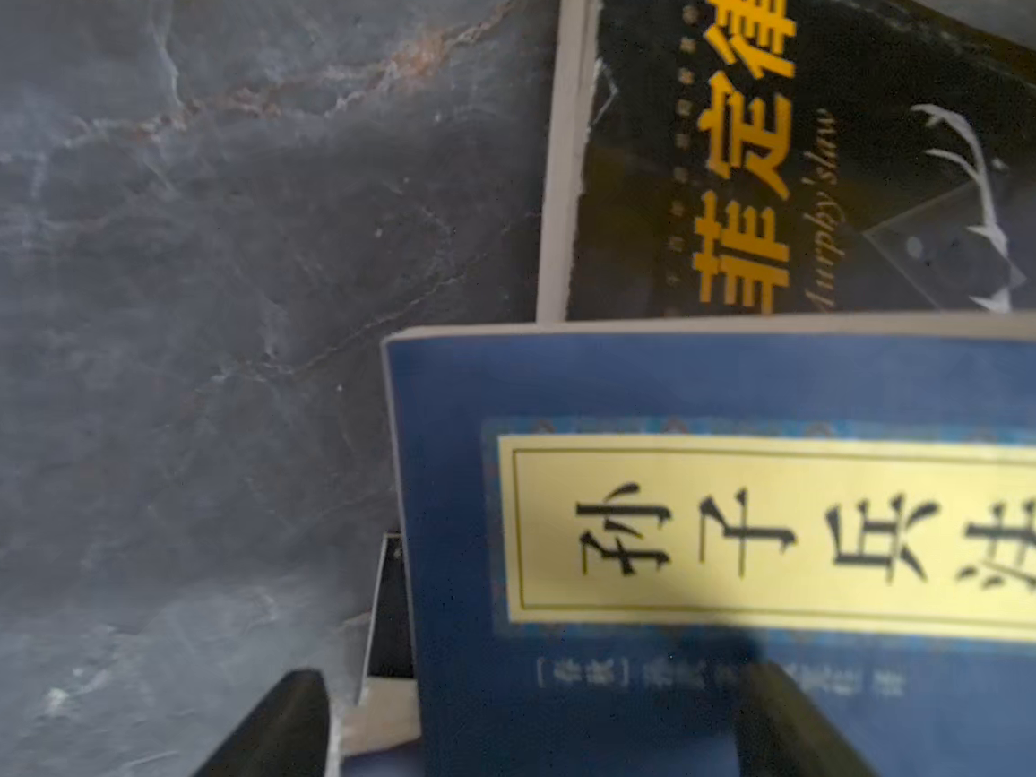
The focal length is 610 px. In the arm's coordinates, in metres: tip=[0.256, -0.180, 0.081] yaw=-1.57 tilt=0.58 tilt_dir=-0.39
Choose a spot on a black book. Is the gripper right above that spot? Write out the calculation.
Black book: pixel (860, 158)
Where the gripper would land: (506, 693)
Gap right in the image ≈ 0.106 m
Gap up in the image ≈ 0.107 m
Image right, in the arm's axes = (cos(yaw), sin(yaw)) = (cos(-1.57), sin(-1.57)) = (0.001, -1.000)
Image up, in the arm's axes = (-sin(yaw), cos(yaw)) = (1.000, 0.001)
Move = gap right × image right + gap up × image up = 0.106 × (0.001, -1.000) + 0.107 × (1.000, 0.001) = (0.107, -0.106) m
New position = tip + move = (0.256, -0.180) + (0.107, -0.106) = (0.363, -0.286) m
Length of the move = √(0.107² + (-0.106)²) = 0.151 m
Lined up (within 0.02 m)? 0.151 ≥ 0.02, so no
